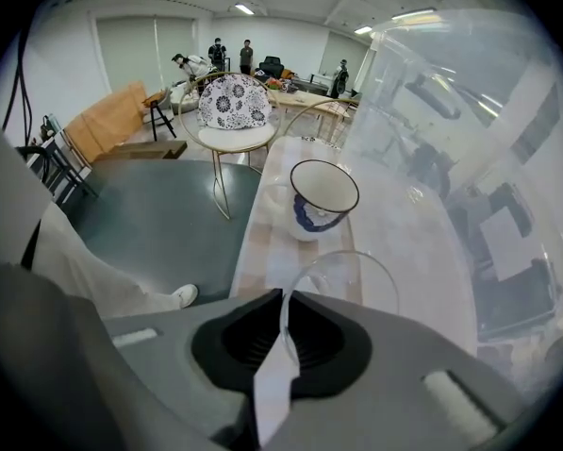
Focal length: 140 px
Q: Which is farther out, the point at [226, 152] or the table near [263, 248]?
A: point at [226, 152]
